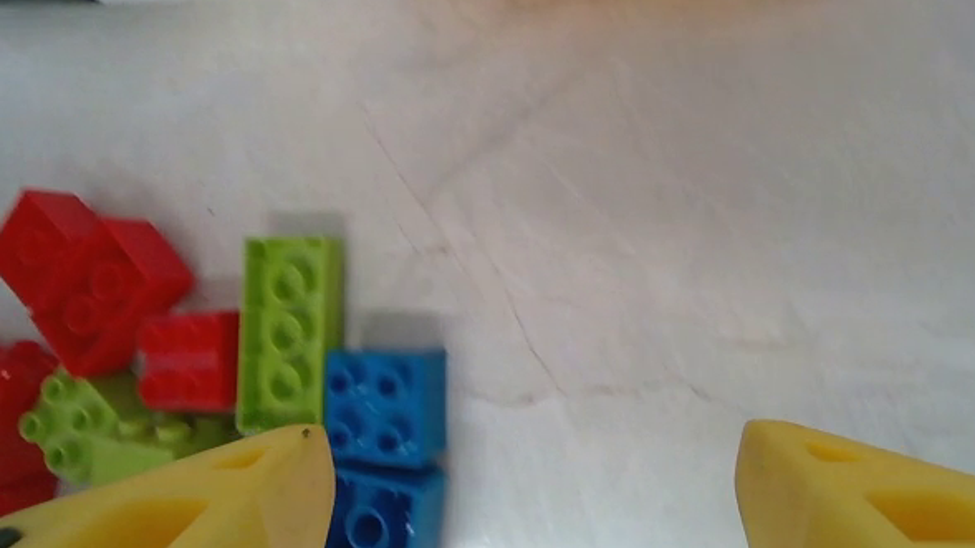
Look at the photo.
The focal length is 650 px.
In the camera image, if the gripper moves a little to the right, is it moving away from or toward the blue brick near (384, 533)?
away from
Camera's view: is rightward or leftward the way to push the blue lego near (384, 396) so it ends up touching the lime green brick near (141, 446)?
leftward
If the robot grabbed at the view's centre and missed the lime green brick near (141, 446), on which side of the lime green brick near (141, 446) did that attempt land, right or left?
right
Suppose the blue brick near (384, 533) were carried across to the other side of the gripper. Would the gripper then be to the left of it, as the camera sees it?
yes
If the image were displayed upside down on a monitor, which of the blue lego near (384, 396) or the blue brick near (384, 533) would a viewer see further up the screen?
the blue brick
